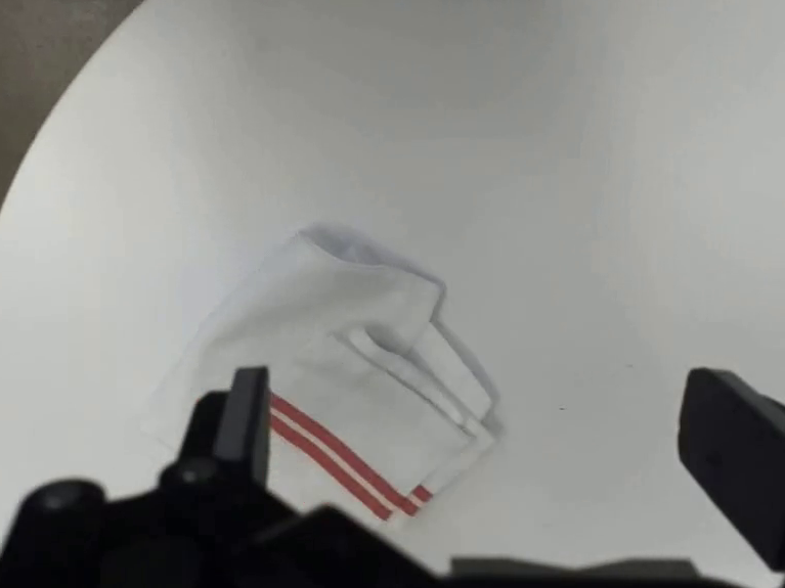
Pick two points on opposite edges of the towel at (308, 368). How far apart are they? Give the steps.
True span ~ 22.1 cm
Opposite edges: (214, 312), (469, 465)
Span in the image = sqrt((469 - 214)**2 + (465 - 312)**2) = 297 px
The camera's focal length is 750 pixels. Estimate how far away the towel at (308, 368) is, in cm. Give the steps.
Depth = focal length * true span / span in the image = 750 * 22.1 / 297 = 55.8 cm
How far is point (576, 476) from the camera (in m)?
0.574
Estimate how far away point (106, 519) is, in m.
0.104
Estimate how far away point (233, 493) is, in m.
0.110
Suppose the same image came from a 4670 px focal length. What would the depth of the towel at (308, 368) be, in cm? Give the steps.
Depth = focal length * true span / span in the image = 4670 * 22.1 / 297 = 347.5 cm
